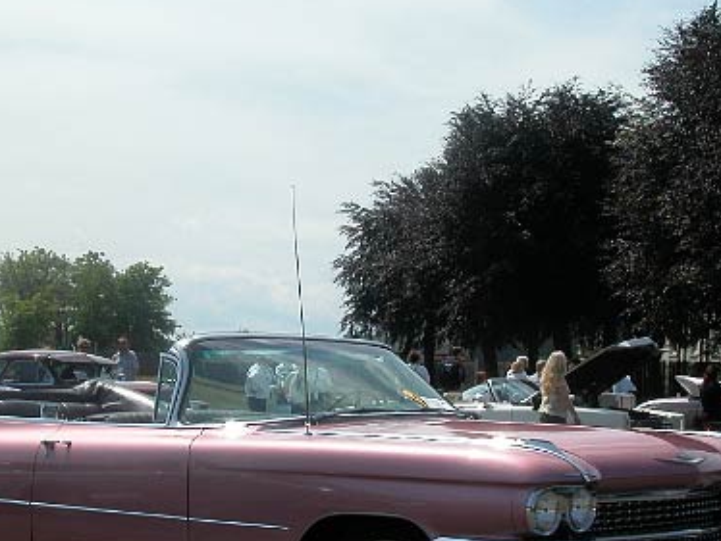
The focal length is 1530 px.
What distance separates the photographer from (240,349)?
7517 mm

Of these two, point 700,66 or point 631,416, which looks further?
point 700,66

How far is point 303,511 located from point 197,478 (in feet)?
2.13

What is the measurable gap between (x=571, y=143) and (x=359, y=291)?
13883mm

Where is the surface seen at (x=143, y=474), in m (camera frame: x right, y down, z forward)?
(-0.98, 0.93, 6.86)

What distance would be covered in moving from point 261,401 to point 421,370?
4.95 ft

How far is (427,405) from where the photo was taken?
24.7 feet

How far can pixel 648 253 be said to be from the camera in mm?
40853

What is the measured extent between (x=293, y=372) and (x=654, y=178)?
115ft

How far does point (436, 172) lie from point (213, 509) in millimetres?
51609

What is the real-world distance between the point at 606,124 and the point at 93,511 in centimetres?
4754

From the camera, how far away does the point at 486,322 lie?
2062 inches

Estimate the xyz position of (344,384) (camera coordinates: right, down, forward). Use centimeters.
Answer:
(-8, 55, 742)

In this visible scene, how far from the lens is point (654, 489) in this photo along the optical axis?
608 centimetres

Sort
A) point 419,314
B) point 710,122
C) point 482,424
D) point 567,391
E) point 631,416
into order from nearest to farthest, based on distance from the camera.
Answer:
point 482,424, point 567,391, point 631,416, point 710,122, point 419,314

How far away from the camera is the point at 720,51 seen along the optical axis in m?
39.3

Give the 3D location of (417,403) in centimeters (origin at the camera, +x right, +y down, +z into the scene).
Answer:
(28, 65, 750)

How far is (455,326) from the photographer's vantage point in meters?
53.3

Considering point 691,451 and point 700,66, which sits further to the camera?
point 700,66

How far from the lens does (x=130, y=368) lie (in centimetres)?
1790

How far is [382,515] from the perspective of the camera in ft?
19.5

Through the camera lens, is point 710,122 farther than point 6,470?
Yes

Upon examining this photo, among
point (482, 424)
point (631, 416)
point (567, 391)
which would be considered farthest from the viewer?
point (631, 416)
